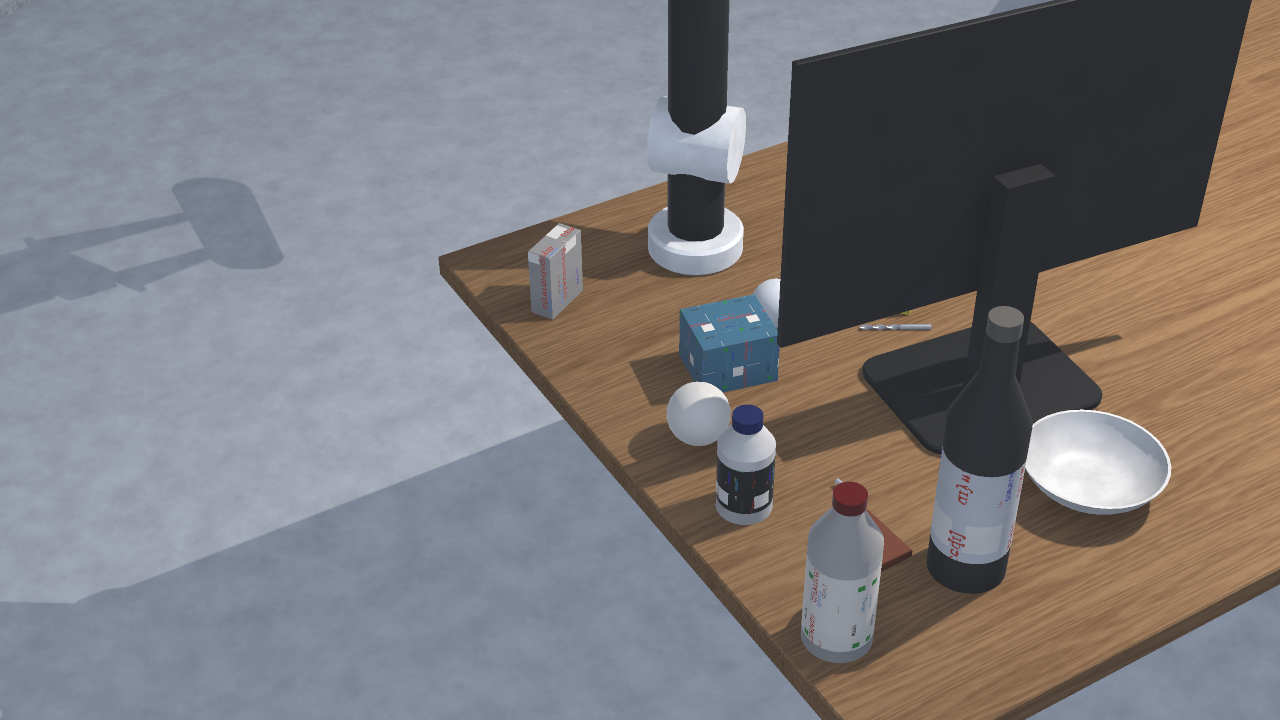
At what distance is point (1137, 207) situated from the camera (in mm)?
1757

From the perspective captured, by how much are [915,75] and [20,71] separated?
2.864m

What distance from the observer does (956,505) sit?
152.7cm

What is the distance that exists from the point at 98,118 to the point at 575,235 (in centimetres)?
210.4

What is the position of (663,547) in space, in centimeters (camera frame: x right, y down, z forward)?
(3.7, 29.3, 261.6)

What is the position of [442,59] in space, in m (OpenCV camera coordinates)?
(-0.454, -0.691, 3.848)

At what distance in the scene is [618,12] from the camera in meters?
4.023

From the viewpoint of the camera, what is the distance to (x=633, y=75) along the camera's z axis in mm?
3783

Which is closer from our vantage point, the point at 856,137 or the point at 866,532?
the point at 866,532

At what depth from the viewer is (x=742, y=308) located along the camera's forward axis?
6.008ft

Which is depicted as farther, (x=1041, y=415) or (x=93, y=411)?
(x=93, y=411)

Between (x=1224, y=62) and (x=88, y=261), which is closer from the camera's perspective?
(x=1224, y=62)

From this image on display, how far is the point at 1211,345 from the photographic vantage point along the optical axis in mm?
1879

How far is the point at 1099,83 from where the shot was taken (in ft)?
5.339

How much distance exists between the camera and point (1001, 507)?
1.519m

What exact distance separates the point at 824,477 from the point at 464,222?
1.745 metres

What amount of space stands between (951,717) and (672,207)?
0.743 meters
